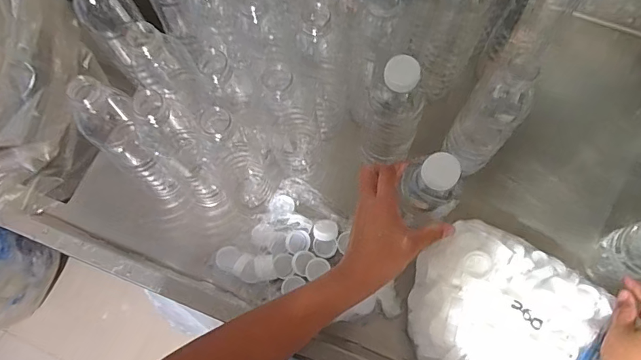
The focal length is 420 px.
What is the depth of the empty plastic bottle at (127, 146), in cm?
47.2
